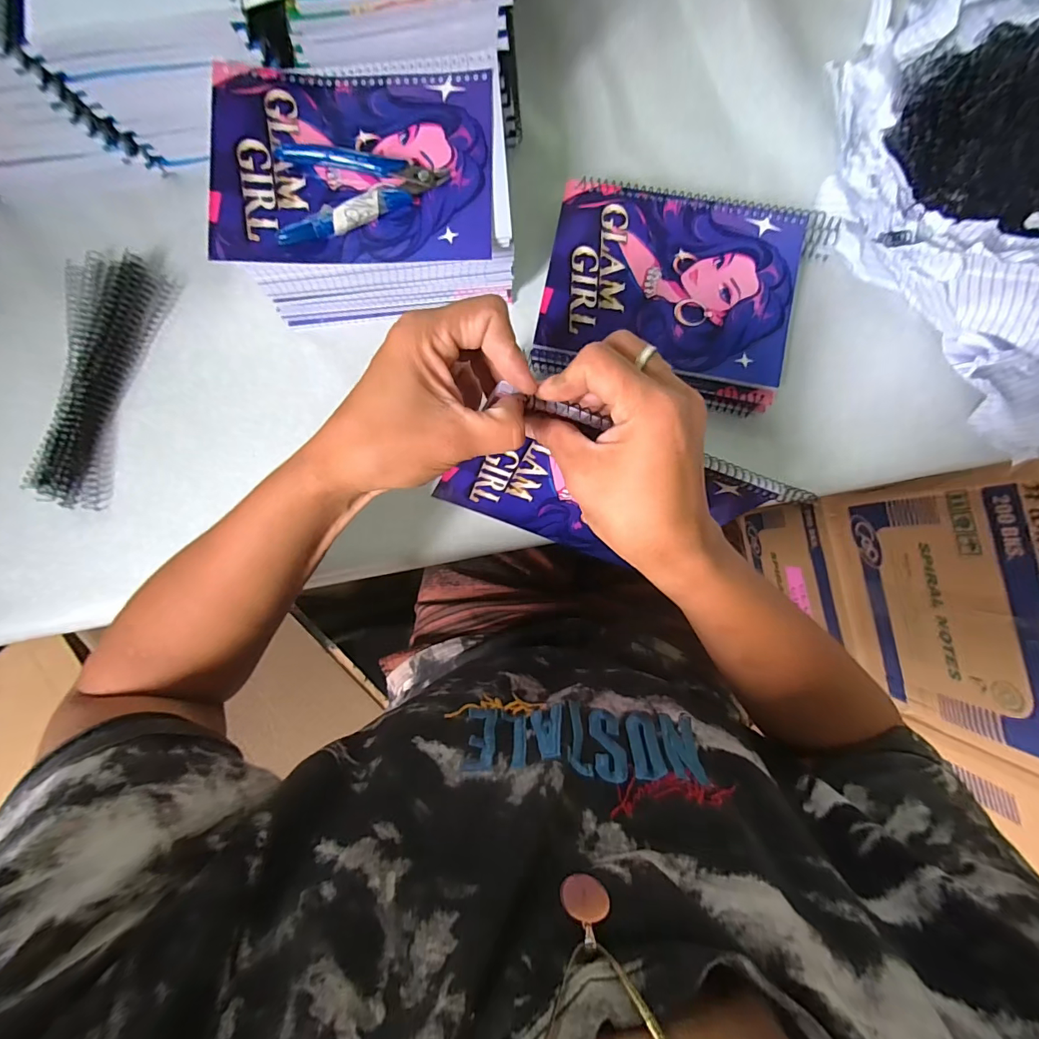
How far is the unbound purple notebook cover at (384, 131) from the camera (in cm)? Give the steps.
Opposite edges: (209, 163), (493, 163)
Actual size ≈ 20.1 cm
Apparent size = 493 - 209 = 284 px
Focal length ≈ 450 px
Depth = focal length * actual size / apparent size = 450 * 20.1 / 284 = 31.8 cm
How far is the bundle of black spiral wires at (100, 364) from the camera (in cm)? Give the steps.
Opposite edges: (128, 250), (75, 508)
Actual size ≈ 22.5 cm
Apparent size = sqrt((128 - 75)^2 + (508 - 250)^2) = 263 px
Depth = focal length * actual size / apparent size = 450 * 22.5 / 263 = 38.5 cm
